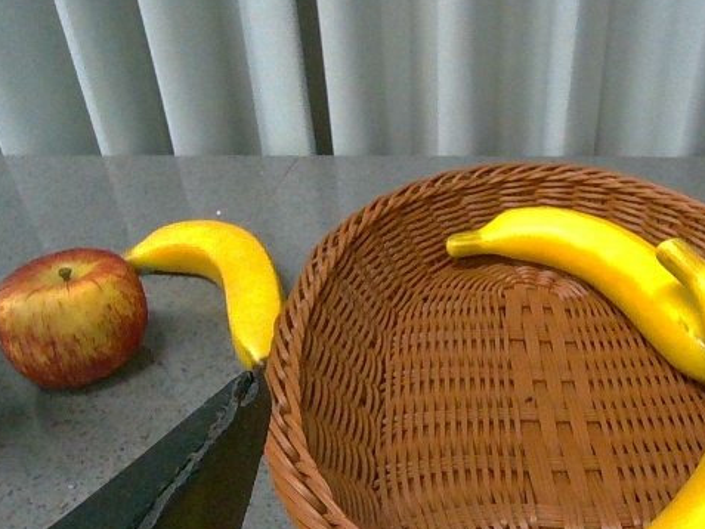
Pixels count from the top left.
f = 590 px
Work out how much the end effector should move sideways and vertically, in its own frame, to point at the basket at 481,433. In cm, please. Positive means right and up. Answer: 1.0, -14.6
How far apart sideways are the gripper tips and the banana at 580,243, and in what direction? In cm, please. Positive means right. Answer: 7.7
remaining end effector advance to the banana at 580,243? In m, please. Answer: 0.245
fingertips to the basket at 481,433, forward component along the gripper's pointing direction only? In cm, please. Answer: 12.2
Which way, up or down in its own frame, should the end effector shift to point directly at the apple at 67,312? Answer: down
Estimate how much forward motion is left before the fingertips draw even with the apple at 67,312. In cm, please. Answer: 16.8
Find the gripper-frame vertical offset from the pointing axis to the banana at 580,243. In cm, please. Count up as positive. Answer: -11.1
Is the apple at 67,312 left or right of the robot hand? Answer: left
